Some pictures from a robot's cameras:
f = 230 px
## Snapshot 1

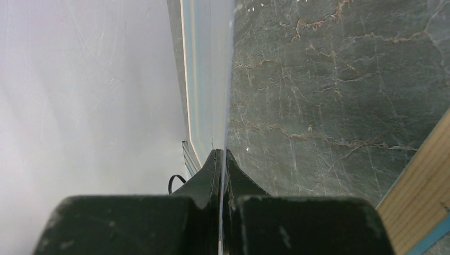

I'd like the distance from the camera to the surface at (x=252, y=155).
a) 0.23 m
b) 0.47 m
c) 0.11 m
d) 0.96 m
a) 0.23 m
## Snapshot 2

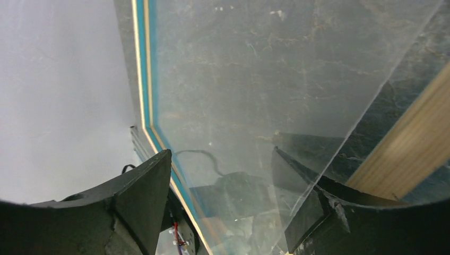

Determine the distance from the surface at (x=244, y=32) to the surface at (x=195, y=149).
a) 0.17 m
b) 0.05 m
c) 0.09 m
a) 0.17 m
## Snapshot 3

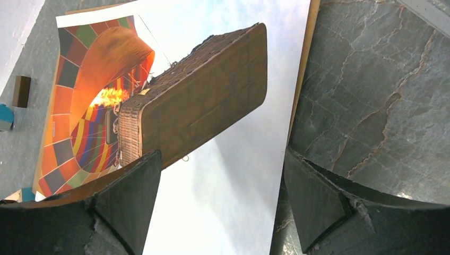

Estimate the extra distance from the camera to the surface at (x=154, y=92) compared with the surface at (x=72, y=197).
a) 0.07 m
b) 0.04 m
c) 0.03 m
a) 0.07 m
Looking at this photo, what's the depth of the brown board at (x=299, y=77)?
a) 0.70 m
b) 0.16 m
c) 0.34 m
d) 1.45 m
b) 0.16 m
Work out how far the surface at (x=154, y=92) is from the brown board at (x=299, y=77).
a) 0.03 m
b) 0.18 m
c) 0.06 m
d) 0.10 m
d) 0.10 m
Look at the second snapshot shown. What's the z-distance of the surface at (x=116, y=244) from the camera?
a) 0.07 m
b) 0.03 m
a) 0.07 m
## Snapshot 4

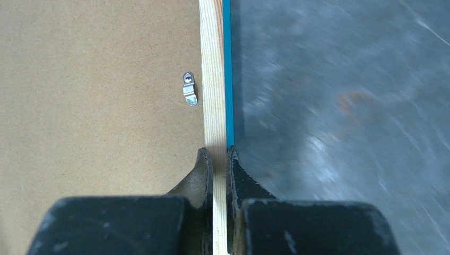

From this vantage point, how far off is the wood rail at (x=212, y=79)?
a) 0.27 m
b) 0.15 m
b) 0.15 m
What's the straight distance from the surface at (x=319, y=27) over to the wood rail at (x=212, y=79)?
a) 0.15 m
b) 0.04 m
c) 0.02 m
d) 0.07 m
d) 0.07 m
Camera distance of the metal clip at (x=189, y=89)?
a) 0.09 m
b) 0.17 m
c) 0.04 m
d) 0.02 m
b) 0.17 m
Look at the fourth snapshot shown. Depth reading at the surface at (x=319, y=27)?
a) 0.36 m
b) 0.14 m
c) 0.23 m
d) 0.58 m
b) 0.14 m
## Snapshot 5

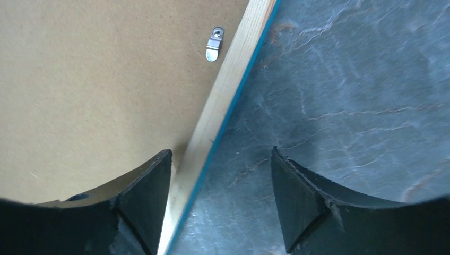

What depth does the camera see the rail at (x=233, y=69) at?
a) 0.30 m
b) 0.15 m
b) 0.15 m
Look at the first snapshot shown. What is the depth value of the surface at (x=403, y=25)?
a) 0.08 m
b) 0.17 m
a) 0.08 m
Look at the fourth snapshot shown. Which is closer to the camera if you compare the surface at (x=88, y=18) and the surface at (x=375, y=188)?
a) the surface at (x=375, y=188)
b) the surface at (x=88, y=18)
a) the surface at (x=375, y=188)
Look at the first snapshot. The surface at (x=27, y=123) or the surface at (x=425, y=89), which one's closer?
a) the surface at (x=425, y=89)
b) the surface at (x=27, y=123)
a) the surface at (x=425, y=89)
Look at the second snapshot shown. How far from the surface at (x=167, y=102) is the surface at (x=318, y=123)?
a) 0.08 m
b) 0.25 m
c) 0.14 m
b) 0.25 m
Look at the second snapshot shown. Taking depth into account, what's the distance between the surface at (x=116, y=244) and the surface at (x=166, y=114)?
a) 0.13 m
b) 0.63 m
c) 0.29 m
c) 0.29 m
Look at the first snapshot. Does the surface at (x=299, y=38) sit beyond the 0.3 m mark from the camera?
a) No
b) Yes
a) No
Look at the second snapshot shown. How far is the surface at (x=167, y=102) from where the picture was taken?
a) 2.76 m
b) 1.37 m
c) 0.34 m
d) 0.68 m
c) 0.34 m
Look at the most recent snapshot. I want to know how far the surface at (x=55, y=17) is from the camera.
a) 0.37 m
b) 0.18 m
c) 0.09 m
b) 0.18 m
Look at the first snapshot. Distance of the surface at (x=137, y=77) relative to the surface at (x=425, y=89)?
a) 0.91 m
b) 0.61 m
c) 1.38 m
b) 0.61 m
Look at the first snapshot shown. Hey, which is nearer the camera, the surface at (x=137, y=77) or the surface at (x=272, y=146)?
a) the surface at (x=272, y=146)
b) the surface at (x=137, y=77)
a) the surface at (x=272, y=146)
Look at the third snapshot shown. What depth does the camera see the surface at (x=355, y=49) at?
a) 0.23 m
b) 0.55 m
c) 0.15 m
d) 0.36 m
c) 0.15 m
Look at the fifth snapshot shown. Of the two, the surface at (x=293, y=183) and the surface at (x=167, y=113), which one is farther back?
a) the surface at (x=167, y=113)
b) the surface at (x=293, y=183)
a) the surface at (x=167, y=113)
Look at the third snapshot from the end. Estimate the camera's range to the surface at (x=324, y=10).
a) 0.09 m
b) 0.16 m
b) 0.16 m
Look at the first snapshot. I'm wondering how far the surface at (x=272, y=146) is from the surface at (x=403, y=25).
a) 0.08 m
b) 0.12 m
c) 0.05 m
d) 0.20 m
b) 0.12 m
